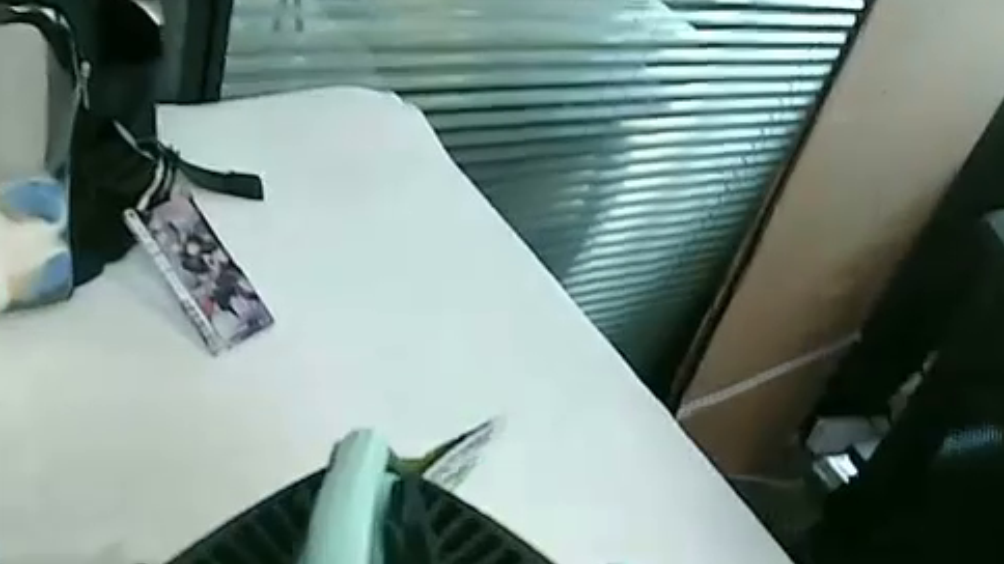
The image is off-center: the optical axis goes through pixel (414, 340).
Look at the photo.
Q: I need the 3D location of the tag in the camera's coordinate frame (x right, y up, z forward). What is it in inches?
A: (-4.8, 1.5, 22.0)
